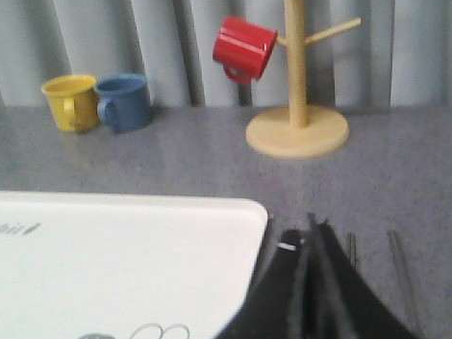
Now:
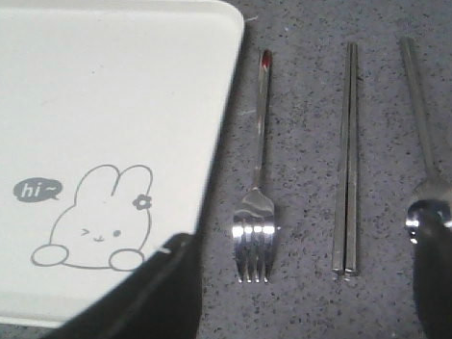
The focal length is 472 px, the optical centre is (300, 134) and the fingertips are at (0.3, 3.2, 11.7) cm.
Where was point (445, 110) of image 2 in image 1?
[426, 286]
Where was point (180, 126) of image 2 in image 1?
[213, 294]
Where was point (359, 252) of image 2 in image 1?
out of view
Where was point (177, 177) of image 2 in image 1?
[209, 335]
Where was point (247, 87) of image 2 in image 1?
[267, 265]
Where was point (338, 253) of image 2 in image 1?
out of view
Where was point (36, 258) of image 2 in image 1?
out of view
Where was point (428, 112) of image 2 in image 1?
[412, 287]
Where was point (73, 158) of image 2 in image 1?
[126, 318]
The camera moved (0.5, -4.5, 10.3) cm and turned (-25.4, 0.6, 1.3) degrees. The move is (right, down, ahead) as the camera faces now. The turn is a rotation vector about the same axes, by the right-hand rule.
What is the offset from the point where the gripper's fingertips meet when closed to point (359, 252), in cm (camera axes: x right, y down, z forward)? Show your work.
In image 1: out of view, so can't triangulate
Depth ~ 27.4 cm
Right of the camera = (x - centre x) * depth / focal length = (359 - 300) * 27.4 / 472 = 3.4 cm
Down from the camera = (y - centre y) * depth / focal length = (252 - 134) * 27.4 / 472 = 6.8 cm
From the fingertips = (right, down, depth) - fingertips = (3.4, 6.8, 27.4) - (0.3, 3.2, 11.7) = (3.1, 3.6, 15.7) cm
Between the fingers? no
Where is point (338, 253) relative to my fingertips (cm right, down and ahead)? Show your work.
In image 1: out of view, so can't triangulate
Depth ~ 26.9 cm
Right of the camera = (x - centre x) * depth / focal length = (338 - 300) * 26.9 / 472 = 2.2 cm
Down from the camera = (y - centre y) * depth / focal length = (253 - 134) * 26.9 / 472 = 6.8 cm
From the fingertips = (right, down, depth) - fingertips = (2.2, 6.8, 26.9) - (0.3, 3.2, 11.7) = (1.9, 3.6, 15.2) cm
Between the fingers? no
